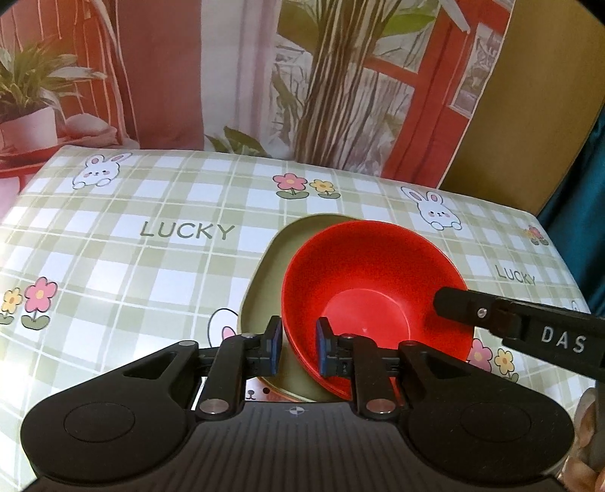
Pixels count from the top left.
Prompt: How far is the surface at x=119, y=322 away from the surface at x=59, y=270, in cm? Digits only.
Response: 9.1

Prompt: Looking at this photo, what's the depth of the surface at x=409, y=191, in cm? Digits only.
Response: 37.0

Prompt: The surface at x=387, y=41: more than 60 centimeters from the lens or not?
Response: No

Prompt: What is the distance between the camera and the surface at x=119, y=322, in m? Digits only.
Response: 0.178

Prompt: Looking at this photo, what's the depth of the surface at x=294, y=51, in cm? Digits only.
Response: 27.3

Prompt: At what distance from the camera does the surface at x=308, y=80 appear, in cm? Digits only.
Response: 30.3

